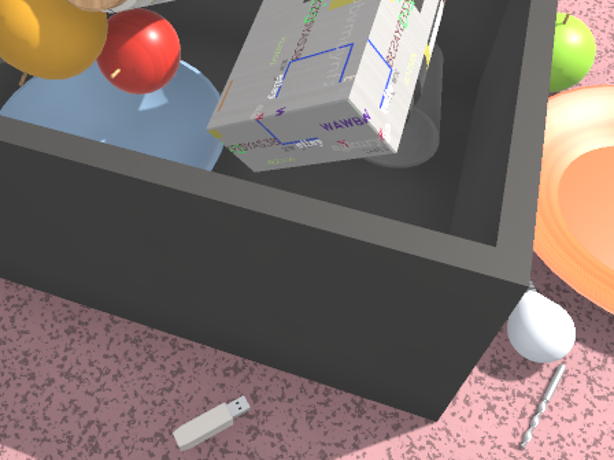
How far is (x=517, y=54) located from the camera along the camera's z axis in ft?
1.158

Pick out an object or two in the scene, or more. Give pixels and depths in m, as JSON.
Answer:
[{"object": "plug", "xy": [210, 423], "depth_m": 0.378}, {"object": "box", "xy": [343, 28], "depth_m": 0.305}]

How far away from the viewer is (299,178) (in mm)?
489

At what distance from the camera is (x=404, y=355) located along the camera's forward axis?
0.338m

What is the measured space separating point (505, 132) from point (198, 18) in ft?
1.138

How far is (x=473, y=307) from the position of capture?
0.921ft

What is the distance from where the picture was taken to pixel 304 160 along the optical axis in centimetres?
33.2

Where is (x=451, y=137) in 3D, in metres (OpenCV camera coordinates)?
(0.115, -0.074, 0.519)

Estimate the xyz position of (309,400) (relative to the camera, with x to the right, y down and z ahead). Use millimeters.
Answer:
(0, 103, 401)

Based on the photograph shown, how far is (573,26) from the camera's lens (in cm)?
51.2

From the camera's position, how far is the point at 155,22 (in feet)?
1.458

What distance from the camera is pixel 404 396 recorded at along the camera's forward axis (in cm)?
38.2

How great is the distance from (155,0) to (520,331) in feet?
1.011
